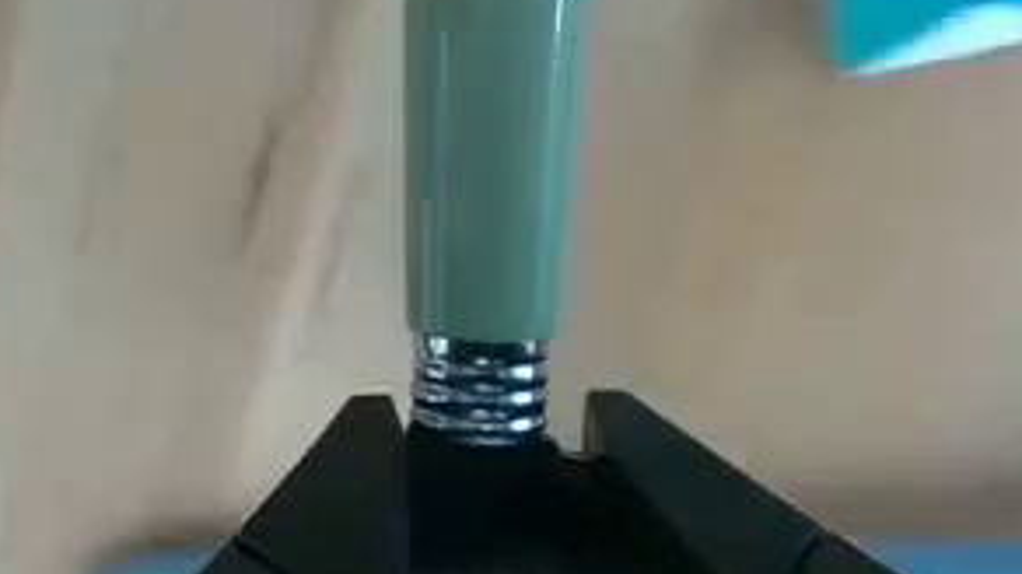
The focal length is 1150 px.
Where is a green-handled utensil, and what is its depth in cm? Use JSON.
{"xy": [502, 26], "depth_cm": 8.1}
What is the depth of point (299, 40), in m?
0.148
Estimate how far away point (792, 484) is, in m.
0.157
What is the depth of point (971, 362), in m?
0.152
